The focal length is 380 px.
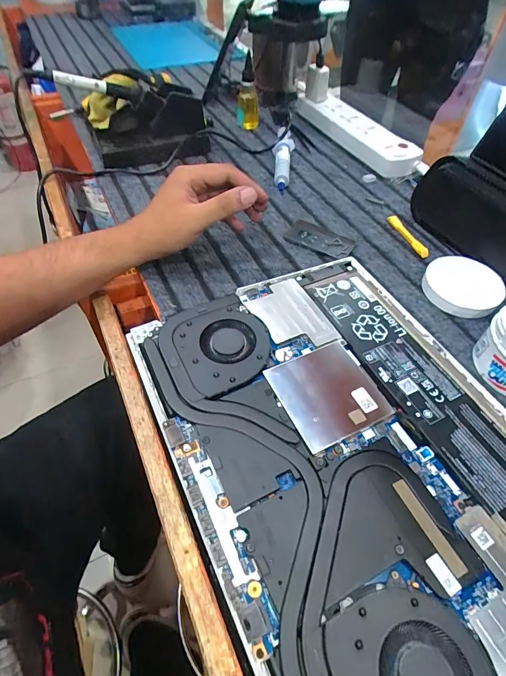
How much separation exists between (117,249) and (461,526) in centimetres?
36.1

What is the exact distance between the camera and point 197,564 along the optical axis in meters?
0.247

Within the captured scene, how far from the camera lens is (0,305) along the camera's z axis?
343mm

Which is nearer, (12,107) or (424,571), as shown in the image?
(424,571)

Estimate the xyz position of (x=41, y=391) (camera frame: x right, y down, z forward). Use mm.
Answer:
(-680, 173, 1209)

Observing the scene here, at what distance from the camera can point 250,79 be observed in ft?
2.009

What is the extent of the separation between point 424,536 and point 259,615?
0.367 ft

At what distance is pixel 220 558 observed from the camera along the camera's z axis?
0.232 m

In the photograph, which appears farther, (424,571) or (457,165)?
(457,165)

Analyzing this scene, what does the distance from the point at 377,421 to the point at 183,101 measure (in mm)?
498

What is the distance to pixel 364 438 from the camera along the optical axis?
0.927 feet

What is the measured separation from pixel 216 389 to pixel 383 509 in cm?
14.5

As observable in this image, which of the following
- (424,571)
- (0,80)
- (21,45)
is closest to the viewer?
(424,571)

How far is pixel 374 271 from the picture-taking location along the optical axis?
1.416ft

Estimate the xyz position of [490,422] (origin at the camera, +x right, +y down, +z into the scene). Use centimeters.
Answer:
(18.5, 6.6, 29.2)

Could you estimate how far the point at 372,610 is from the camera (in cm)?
21.2

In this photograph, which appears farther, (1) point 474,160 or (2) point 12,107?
(2) point 12,107

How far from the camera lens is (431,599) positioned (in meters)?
0.218

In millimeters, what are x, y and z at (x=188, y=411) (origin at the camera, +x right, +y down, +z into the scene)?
(-50, 56, 289)

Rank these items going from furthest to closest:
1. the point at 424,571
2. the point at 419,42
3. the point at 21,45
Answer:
the point at 21,45 > the point at 419,42 > the point at 424,571

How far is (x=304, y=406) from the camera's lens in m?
0.291

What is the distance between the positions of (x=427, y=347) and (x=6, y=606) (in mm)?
395

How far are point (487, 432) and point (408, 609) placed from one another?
0.464 ft
